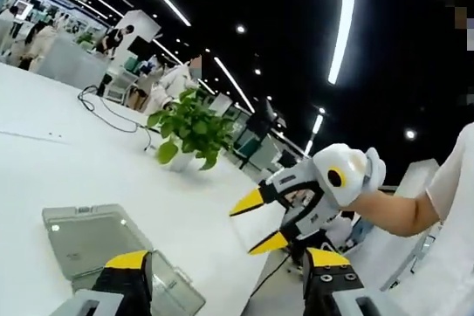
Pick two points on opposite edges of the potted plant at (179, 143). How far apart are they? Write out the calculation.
Actual size ≈ 26.9 cm
Endpoints: (162, 163), (209, 109)
Apparent size = sqrt((209 - 162)^2 + (163 - 109)^2) = 72 px
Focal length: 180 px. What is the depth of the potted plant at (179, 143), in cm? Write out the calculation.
Depth = focal length * actual size / apparent size = 180 * 26.9 / 72 = 67.2 cm
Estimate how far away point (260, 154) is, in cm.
555.0
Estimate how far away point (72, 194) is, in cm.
25.9
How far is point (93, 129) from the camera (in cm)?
50.7
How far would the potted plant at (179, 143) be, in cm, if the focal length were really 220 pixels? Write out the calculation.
Depth = focal length * actual size / apparent size = 220 * 26.9 / 72 = 82.2 cm
